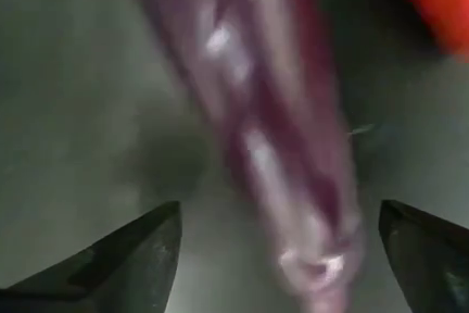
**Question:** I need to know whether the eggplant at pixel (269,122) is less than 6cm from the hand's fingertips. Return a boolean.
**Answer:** true

